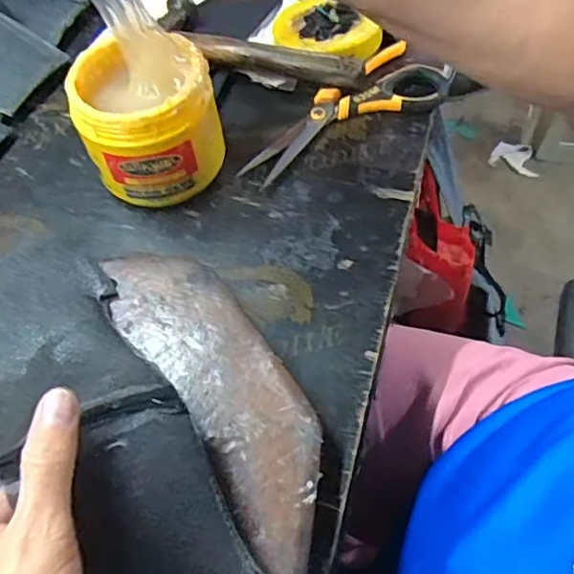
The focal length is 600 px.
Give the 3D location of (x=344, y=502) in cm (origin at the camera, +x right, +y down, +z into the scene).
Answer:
(3.1, 11.7, 32.3)

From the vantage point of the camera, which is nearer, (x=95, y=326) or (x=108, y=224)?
(x=95, y=326)

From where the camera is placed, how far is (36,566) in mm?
216

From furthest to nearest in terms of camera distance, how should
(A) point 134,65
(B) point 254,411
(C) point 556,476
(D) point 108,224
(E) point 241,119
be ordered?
(E) point 241,119
(D) point 108,224
(A) point 134,65
(B) point 254,411
(C) point 556,476

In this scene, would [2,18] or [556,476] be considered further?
[2,18]

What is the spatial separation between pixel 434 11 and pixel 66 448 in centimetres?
27.0

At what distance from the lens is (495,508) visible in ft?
0.951

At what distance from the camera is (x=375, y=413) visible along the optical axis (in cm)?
43.7

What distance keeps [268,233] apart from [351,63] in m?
0.154

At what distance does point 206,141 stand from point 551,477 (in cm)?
29.4

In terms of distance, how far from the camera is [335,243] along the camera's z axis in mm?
412

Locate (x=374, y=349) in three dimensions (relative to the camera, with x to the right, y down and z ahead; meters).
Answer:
(0.054, 0.039, 0.368)

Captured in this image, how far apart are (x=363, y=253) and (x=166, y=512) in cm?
21.2

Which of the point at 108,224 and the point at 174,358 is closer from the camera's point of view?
the point at 174,358

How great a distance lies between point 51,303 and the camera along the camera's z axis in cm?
36.4

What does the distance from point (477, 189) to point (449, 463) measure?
3.354 feet

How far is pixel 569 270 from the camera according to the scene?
1248 millimetres

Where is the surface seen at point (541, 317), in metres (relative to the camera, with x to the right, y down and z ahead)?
(0.501, 0.059, 1.173)

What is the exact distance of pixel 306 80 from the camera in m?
0.486

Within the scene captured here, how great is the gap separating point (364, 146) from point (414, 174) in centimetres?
4.6

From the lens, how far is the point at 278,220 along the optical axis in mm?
427

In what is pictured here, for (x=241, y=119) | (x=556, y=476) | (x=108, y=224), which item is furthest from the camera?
(x=241, y=119)

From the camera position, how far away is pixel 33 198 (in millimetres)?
453
